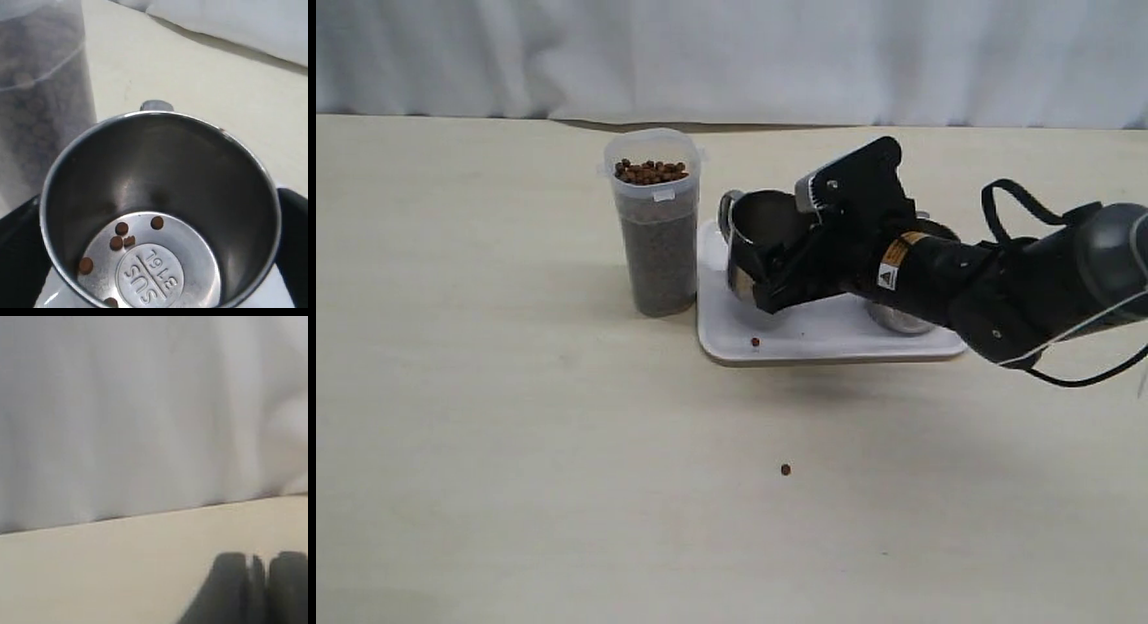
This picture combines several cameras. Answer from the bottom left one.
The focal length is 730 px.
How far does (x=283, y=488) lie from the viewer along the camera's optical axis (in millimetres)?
731

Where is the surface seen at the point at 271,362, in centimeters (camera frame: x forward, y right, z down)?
(66.9, 10.9, -10.0)

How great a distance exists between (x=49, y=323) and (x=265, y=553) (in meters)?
0.282

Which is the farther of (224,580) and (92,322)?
(92,322)

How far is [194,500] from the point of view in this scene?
741 mm

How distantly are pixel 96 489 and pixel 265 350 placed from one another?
21.8 cm

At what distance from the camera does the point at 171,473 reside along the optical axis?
729mm

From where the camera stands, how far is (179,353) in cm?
67.6

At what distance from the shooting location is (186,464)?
72.5 cm

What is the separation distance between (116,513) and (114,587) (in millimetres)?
130

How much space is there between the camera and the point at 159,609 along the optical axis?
0.591m

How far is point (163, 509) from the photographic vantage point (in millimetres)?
746

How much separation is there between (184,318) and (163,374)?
0.187ft

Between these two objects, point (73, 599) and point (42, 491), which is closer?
point (73, 599)

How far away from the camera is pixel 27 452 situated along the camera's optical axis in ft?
2.393

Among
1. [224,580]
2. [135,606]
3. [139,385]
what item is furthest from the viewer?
[139,385]

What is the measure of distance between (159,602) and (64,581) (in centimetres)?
10.2

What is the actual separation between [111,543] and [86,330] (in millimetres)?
201

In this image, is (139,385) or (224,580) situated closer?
(224,580)

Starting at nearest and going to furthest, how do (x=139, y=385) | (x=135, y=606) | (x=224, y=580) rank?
(x=224, y=580) < (x=135, y=606) < (x=139, y=385)

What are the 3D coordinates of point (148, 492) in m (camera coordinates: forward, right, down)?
(0.740, -0.005, 0.023)

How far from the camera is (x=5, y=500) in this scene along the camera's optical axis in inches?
29.58

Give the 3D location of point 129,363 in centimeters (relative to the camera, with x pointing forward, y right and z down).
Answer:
(68.4, -2.2, -9.8)
